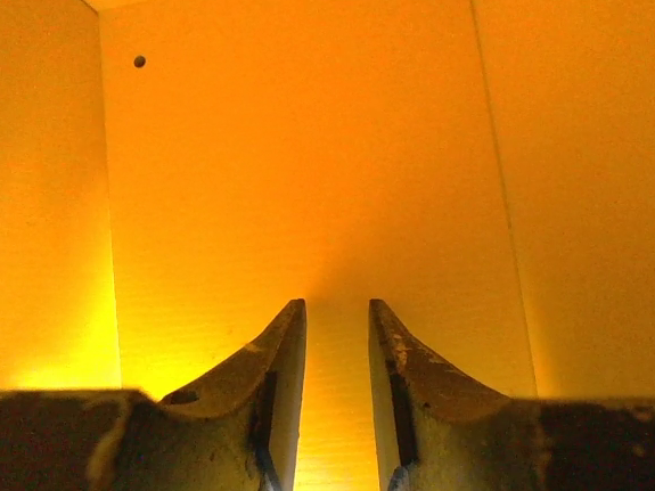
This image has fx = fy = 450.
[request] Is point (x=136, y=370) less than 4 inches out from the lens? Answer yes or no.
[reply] No.
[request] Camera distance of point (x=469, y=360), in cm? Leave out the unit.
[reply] 14.6
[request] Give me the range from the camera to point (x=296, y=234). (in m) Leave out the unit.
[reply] 0.159
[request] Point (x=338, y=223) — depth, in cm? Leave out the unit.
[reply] 15.7
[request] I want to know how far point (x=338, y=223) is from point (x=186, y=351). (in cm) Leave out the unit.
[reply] 7.1
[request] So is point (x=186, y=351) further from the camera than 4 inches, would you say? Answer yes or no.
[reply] Yes.
